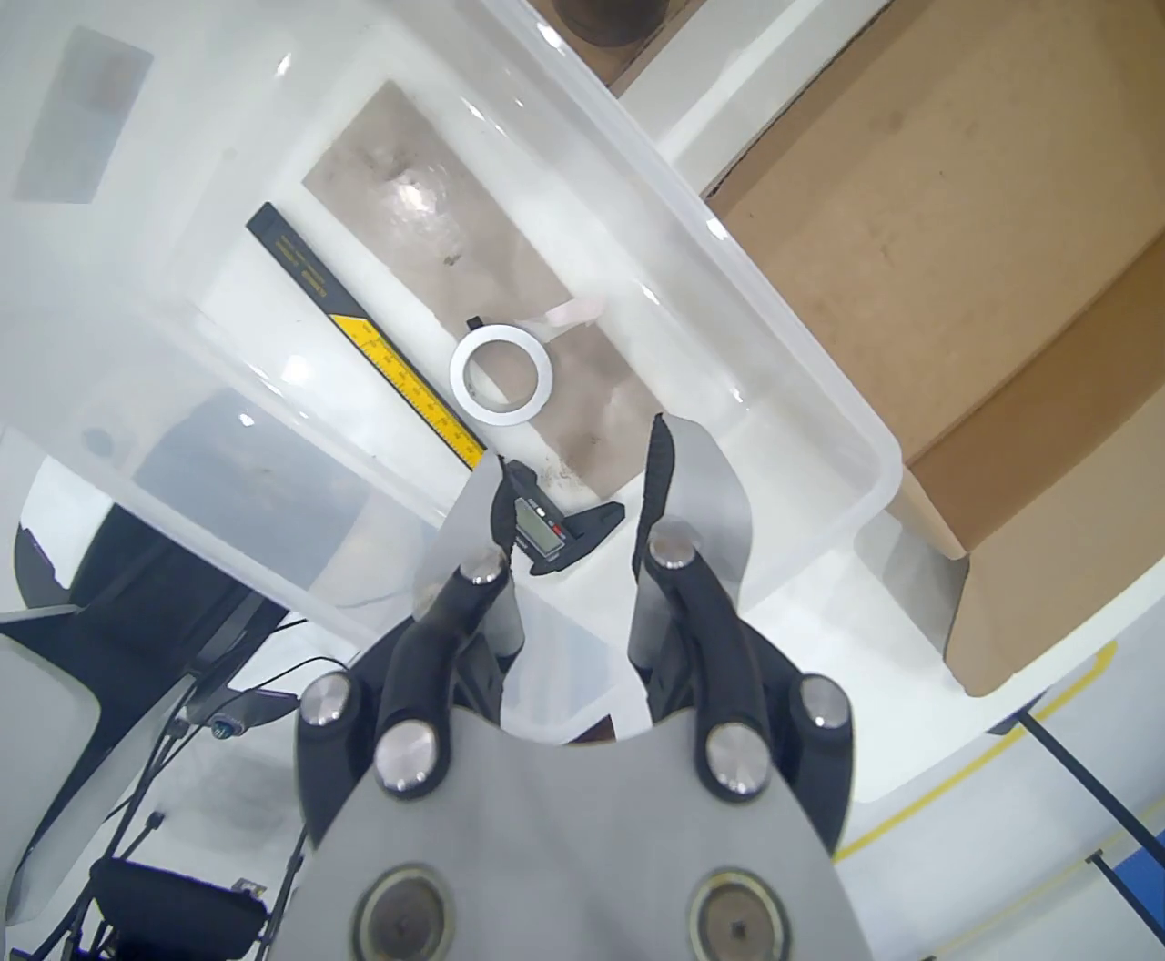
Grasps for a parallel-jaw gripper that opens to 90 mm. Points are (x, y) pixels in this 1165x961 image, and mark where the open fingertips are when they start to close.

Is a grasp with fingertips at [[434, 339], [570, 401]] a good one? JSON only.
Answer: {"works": true}

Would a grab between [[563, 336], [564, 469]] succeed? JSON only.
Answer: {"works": false, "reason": "slips"}

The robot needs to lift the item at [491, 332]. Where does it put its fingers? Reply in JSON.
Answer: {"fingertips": [[438, 339], [564, 405]]}

